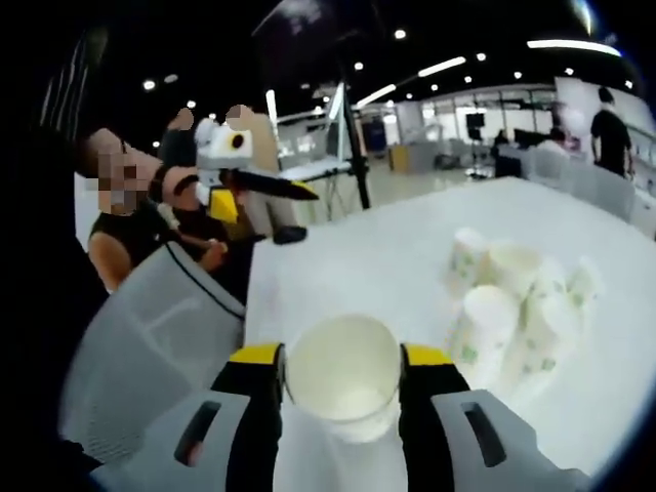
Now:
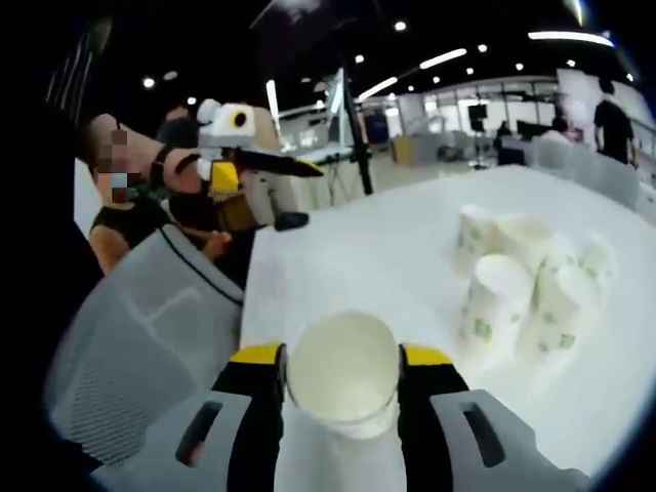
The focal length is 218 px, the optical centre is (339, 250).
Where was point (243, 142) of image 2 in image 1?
[240, 164]
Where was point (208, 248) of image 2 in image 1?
[207, 258]
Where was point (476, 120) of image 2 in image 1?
[473, 128]
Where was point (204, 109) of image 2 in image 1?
[202, 129]
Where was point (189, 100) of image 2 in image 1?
[188, 104]
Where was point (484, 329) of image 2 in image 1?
[470, 354]
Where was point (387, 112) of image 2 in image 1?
[385, 119]
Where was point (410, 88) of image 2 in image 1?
[408, 96]
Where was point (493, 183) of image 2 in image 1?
[488, 198]
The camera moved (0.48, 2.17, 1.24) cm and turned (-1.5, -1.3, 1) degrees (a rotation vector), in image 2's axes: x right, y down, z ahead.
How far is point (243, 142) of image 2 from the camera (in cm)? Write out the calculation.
Same point in image 1: (240, 164)
Lens distortion: too large to triangulate
Depth by eye ≈ 26.6 cm
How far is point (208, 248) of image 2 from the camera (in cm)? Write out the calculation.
Same point in image 1: (207, 258)
Lens distortion: too large to triangulate
Depth by eye ≈ 69.6 cm
